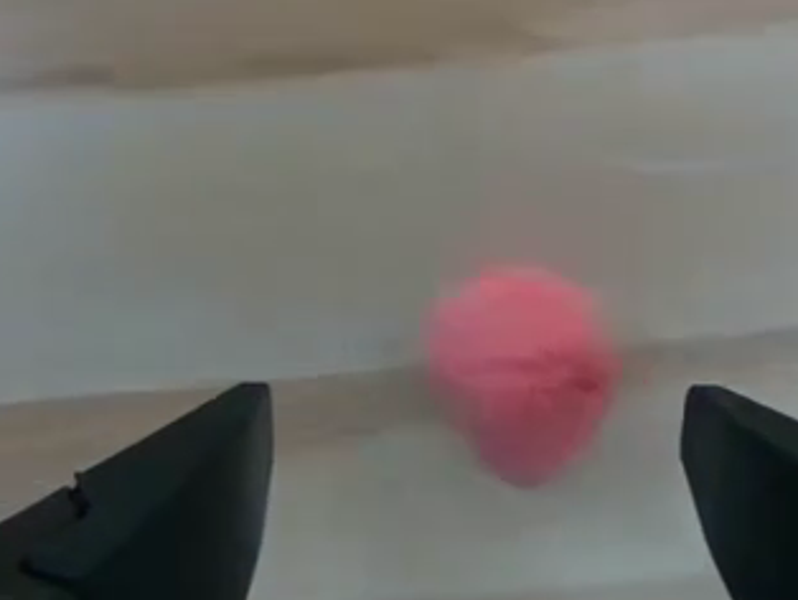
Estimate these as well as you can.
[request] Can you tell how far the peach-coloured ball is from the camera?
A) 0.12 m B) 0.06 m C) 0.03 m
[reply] A)
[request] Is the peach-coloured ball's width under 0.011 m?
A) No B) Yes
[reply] A)
